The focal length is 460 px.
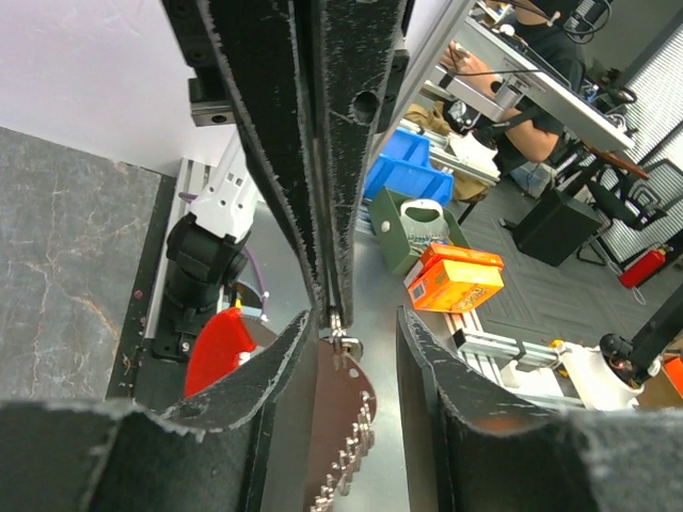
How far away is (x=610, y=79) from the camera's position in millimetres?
4158

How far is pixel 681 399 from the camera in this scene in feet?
5.667

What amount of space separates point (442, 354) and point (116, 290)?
1.876ft

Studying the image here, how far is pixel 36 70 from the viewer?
0.684m

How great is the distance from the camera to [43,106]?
718 mm

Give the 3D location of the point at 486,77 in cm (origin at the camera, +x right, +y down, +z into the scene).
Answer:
(28.4, -35.1, 89.2)

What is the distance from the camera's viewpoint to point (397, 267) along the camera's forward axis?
853 millimetres

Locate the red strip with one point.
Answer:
(217, 347)

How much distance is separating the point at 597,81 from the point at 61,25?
460.6cm

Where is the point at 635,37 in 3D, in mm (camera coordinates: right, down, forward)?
(2594, -1929, 3922)

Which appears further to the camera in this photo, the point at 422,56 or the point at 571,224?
the point at 571,224

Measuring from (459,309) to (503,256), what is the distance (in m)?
2.260

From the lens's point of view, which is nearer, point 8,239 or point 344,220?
point 344,220

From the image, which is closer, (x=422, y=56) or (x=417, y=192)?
(x=422, y=56)

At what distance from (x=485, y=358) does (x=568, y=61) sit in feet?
3.170

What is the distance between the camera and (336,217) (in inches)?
5.74

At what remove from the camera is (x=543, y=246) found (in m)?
3.112

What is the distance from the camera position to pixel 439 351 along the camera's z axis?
0.331ft
